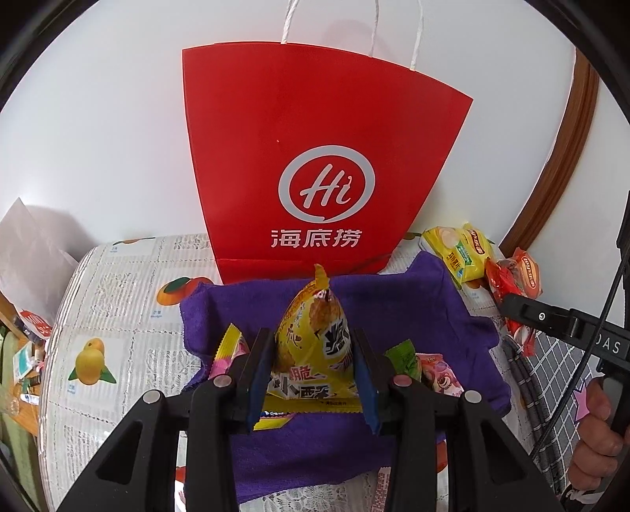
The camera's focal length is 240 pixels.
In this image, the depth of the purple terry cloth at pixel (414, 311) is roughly 30 centimeters.
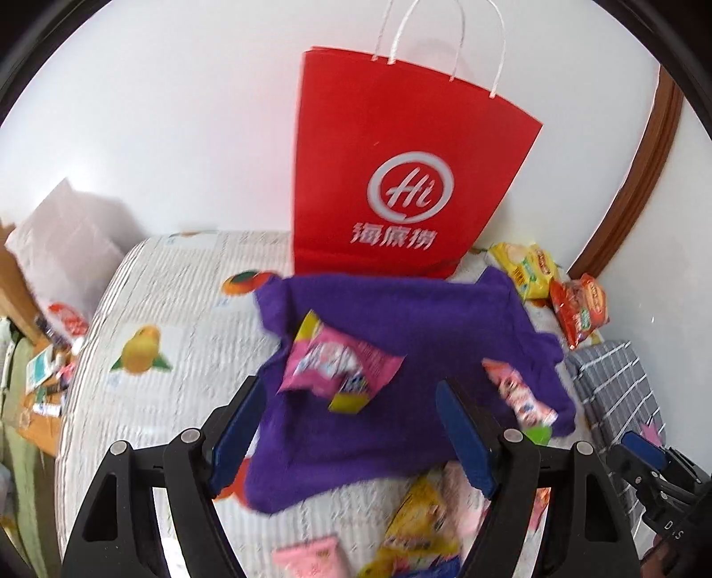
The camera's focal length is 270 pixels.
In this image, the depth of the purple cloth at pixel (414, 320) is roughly 33 centimeters.
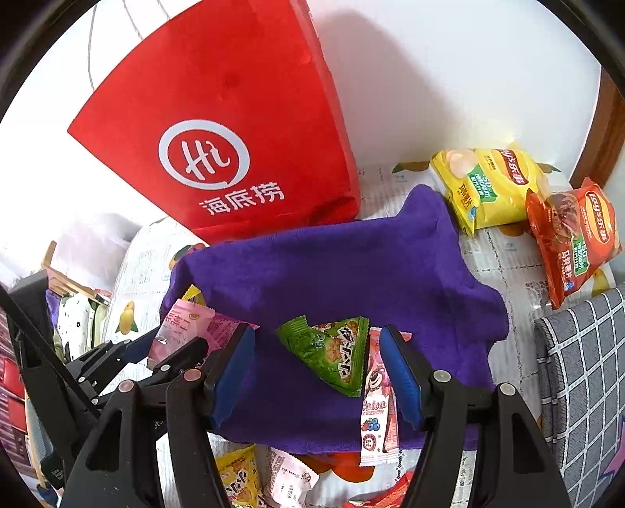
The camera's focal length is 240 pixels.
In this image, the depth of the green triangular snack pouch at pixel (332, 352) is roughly 18 centimeters.
